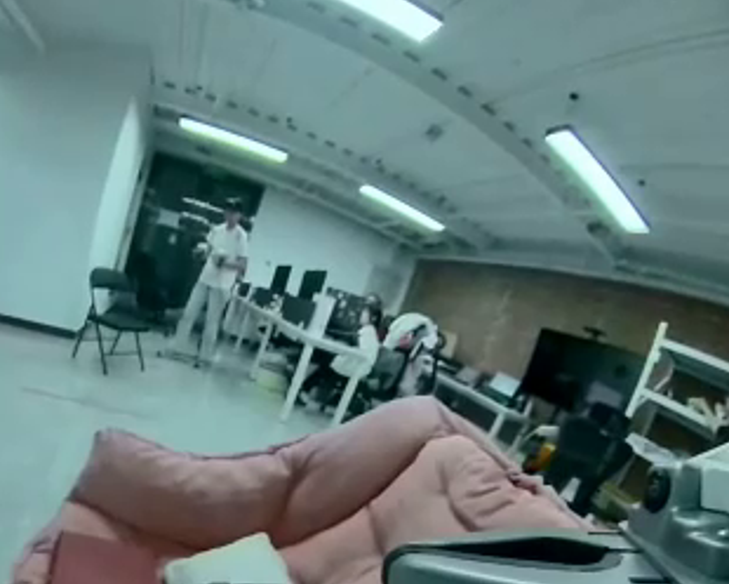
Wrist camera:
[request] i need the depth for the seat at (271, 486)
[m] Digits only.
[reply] 0.57
